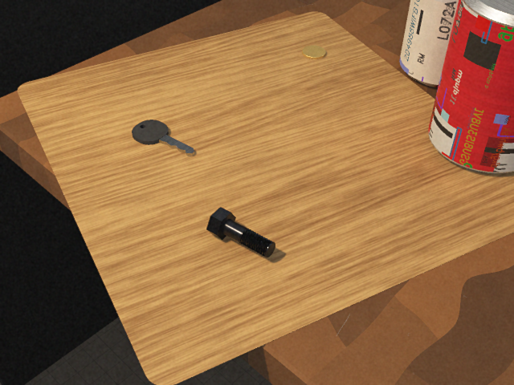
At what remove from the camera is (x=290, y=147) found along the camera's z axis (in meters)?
0.43

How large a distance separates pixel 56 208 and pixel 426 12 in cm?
74.0

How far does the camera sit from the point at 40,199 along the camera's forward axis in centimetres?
99.0

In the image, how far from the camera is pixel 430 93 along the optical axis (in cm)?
48.7

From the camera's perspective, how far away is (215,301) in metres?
0.34

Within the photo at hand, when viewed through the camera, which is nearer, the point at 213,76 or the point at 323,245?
the point at 323,245

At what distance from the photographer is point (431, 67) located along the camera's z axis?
18.76 inches

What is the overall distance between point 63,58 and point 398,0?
501 millimetres

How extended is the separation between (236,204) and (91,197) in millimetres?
91

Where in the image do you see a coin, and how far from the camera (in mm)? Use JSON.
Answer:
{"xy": [314, 52], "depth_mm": 525}

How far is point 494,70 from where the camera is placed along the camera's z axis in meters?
0.37

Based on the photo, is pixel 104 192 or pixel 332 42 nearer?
pixel 104 192

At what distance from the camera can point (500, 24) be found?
349 millimetres

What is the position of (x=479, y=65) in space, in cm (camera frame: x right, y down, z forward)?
(13.0, -7.4, 37.0)

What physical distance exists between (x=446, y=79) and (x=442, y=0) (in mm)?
74

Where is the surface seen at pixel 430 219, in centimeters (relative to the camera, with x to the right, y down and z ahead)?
(10.5, 1.6, 38.5)

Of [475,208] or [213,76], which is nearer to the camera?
[475,208]

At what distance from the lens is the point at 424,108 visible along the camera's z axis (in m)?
0.47
